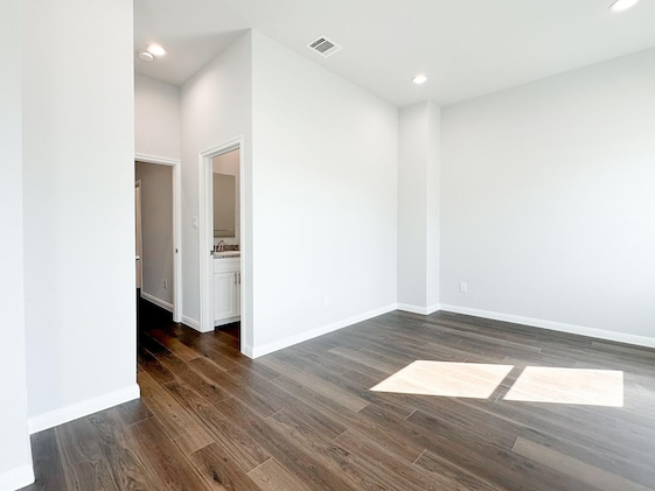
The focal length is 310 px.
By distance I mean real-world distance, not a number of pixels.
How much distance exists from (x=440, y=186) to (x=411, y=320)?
2053mm

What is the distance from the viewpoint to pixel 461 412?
83.4 inches

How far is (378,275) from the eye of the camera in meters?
4.51

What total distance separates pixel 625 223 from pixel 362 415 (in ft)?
11.5

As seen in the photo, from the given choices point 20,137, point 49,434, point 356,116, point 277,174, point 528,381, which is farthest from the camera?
point 356,116

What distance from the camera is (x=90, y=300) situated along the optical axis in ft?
6.65

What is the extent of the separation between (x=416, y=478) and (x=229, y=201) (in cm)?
427

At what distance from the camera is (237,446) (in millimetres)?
1742

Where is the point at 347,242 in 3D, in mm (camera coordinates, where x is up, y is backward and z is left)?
(44, -3970, -247)

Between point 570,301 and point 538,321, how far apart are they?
0.42 meters

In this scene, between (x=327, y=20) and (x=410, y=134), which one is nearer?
(x=327, y=20)

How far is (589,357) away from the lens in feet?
9.94

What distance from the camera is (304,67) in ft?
11.0

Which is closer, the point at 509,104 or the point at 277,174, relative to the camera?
the point at 277,174

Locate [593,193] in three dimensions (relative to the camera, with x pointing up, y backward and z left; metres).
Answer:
(0.59, -3.57, -2.97)

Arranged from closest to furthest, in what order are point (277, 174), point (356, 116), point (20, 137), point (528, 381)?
point (20, 137)
point (528, 381)
point (277, 174)
point (356, 116)

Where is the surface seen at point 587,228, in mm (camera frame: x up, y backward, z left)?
(198, -3609, -2943)

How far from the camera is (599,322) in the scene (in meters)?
3.57

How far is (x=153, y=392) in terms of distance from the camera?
2.30 metres

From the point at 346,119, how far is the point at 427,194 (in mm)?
1593

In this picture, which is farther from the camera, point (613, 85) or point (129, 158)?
point (613, 85)

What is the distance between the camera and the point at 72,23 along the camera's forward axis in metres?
1.96

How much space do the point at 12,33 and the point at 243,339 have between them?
102 inches
